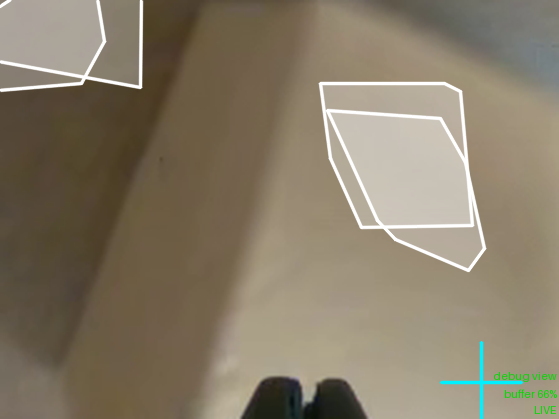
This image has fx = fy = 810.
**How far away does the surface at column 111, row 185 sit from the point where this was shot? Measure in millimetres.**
265

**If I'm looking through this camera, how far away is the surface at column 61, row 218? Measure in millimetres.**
263

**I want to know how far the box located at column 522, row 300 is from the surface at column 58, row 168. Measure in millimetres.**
149

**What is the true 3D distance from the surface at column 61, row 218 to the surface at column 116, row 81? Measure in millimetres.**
47

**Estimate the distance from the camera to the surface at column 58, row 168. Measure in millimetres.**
259

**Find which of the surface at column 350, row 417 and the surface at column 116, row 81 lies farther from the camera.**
surface at column 116, row 81

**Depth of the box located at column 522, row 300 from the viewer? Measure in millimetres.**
183

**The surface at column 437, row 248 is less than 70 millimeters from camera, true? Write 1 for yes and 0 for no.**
0

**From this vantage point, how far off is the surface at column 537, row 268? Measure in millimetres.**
185

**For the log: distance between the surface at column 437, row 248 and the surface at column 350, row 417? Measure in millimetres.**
96

